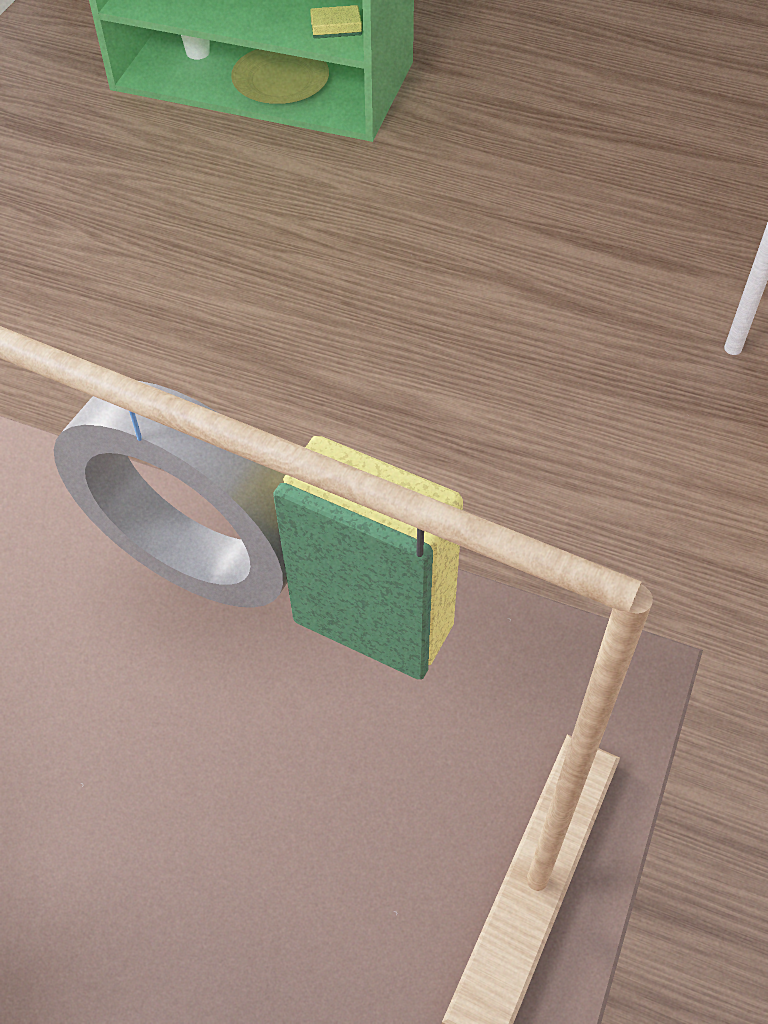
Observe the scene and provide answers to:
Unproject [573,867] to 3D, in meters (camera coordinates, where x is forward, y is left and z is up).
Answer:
(0.570, -0.095, -0.178)

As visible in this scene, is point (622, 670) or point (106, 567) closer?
point (622, 670)

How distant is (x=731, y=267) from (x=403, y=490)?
5.798ft

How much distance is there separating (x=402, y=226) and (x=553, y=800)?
1681 mm

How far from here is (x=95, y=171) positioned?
212.1 cm

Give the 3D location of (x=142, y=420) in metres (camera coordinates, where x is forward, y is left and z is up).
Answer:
(0.409, 0.087, 0.033)

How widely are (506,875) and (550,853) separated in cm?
6.1

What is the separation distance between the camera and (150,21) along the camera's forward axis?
2.104 m

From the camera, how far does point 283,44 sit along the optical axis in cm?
206.1

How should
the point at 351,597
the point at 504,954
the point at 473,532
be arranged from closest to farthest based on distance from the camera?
the point at 473,532
the point at 351,597
the point at 504,954

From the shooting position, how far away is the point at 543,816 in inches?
23.01

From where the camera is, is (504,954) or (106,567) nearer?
(504,954)

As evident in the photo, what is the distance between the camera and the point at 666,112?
7.251ft

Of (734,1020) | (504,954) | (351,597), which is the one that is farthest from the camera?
(734,1020)

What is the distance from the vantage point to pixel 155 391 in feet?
1.240

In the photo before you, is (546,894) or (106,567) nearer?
(546,894)

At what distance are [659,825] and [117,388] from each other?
1.197 metres

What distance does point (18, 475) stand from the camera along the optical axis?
0.725m

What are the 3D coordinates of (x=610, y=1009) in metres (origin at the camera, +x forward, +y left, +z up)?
(1.291, -0.256, -0.563)

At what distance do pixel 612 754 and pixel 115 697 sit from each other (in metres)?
0.274

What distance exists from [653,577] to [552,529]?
15.9 centimetres

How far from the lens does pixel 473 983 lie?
53.9cm

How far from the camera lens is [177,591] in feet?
2.216
